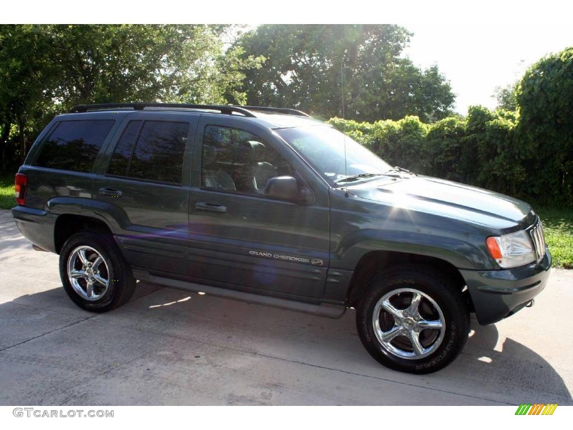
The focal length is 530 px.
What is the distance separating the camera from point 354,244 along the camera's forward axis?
3861 mm

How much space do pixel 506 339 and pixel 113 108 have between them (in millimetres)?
4296

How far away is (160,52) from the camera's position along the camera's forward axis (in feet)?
45.7

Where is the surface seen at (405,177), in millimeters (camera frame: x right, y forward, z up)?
(1103, 4875, 349)

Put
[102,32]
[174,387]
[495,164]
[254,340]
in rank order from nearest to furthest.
[174,387], [254,340], [495,164], [102,32]

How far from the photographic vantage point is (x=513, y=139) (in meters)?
10.1

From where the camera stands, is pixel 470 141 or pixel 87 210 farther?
pixel 470 141

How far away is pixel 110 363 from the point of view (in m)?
4.01

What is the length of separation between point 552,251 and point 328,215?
4351 mm

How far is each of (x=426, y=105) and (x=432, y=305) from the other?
1076 inches

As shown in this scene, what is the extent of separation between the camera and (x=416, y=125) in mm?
11594

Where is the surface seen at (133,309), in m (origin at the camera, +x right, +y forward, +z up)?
(-1.51, 5.22, -0.94)

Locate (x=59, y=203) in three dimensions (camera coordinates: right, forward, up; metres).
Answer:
(-2.20, 5.11, 0.11)

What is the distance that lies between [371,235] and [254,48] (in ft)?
95.0

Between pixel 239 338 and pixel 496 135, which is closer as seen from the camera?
pixel 239 338

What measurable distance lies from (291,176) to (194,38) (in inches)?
452

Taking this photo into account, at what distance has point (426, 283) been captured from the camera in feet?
12.1

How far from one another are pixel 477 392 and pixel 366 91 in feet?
86.8

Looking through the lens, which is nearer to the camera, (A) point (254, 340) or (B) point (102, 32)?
(A) point (254, 340)

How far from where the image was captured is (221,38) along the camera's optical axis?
15453 millimetres

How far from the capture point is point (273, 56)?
30.4 meters

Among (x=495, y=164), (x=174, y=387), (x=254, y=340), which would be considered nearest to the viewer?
(x=174, y=387)

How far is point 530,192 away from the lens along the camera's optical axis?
10.5m
